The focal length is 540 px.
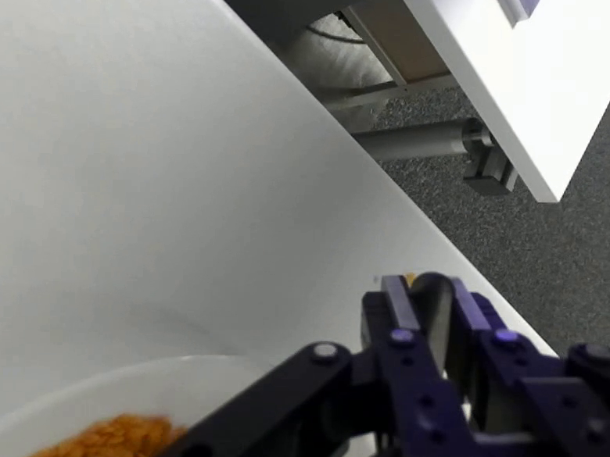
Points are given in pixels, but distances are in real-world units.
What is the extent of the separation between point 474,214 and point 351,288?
153.2cm

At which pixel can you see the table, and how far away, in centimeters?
[60,162], 14.9 centimeters

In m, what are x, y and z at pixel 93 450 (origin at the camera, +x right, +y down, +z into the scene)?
(-0.060, 0.063, 0.151)

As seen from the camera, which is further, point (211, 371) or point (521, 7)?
point (521, 7)

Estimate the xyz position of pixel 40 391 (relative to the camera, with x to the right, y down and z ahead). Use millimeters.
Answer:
(-73, 45, 148)

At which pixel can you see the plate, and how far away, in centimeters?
(177, 382), 17.0 centimeters

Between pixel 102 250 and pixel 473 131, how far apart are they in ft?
1.605

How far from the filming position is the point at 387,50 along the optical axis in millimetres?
796

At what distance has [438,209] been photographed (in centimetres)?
155.9

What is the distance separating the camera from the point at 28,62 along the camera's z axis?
14.4cm

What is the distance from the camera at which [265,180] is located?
0.607ft

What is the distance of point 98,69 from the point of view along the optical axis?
15.3cm

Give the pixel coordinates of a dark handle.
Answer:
[435,315]

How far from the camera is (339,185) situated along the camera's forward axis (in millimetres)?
203

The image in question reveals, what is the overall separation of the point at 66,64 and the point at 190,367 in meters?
0.097

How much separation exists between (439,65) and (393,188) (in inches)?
23.72

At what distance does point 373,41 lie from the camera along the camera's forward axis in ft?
2.627

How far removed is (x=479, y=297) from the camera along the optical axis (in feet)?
0.503

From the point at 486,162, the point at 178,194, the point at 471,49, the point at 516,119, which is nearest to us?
the point at 178,194

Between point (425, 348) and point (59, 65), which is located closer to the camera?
point (425, 348)
